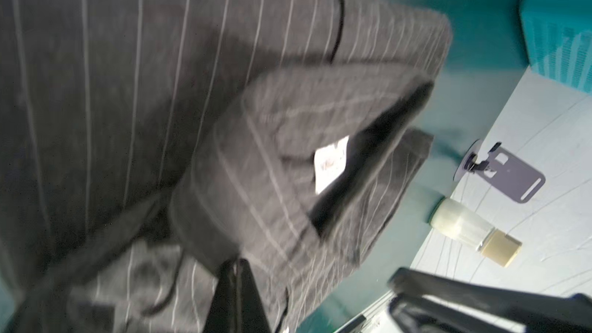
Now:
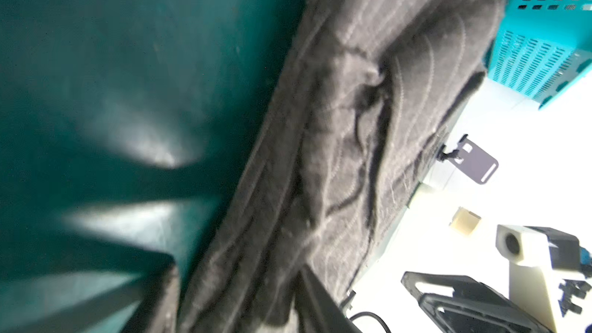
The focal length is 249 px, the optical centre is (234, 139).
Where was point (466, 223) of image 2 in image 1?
[501, 250]
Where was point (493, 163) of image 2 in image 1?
[538, 177]
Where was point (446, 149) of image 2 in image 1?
[477, 159]
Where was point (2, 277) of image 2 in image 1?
out of view
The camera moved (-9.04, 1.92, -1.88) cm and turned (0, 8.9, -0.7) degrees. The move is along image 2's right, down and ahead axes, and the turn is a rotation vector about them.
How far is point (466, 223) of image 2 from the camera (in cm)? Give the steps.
Same point in image 1: (501, 250)
Lens distortion: small, but non-square pixels can throw off triangulation
Depth by eye ~ 48.8 cm
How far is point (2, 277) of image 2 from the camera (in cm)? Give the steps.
Same point in image 1: out of view, so can't triangulate
Depth by eye ~ 5.4 cm
